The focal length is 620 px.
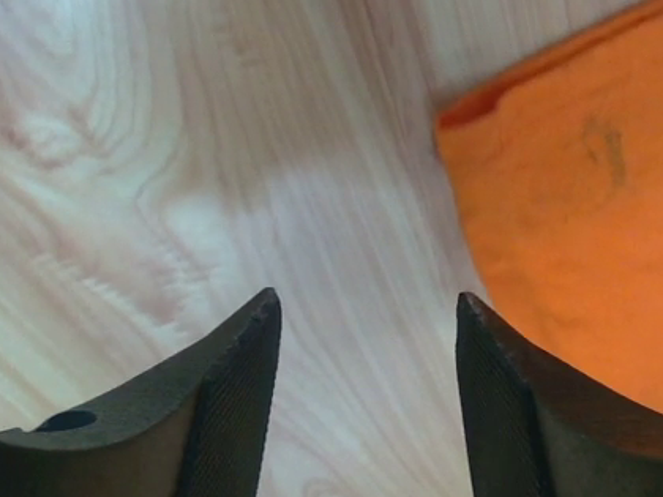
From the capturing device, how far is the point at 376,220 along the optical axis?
17.9 cm

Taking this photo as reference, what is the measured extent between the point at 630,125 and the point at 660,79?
0.049 feet

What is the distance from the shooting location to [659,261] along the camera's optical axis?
8.08 inches

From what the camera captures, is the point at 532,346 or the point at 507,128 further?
the point at 507,128

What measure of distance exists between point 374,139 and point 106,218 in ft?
0.24

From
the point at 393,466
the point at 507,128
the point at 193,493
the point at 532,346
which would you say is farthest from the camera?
the point at 393,466

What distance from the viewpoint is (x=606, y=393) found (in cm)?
8.7

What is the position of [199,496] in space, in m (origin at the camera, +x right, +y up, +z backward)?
(-0.017, -0.033, -0.084)

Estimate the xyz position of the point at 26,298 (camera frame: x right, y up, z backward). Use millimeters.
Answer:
(-84, -14, -175)

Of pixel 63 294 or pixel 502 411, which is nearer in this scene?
pixel 502 411

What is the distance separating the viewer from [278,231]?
17.6cm

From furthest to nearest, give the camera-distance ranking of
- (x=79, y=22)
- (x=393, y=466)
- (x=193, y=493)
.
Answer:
(x=393, y=466) > (x=79, y=22) > (x=193, y=493)

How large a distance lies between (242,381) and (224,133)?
73mm

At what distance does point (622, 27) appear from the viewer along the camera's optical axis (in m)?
0.16

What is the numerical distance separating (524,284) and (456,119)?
6.6 cm

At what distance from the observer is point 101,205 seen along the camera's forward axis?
16.4cm

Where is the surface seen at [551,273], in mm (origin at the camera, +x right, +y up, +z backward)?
(73, -8, -200)

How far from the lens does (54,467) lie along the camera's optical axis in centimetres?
4.7

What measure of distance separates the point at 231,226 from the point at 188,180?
1.8cm

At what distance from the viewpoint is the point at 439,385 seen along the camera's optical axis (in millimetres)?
219

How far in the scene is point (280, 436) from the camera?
218 millimetres

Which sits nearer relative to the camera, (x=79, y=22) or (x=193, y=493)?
(x=193, y=493)

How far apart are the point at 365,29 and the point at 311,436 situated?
14.0cm
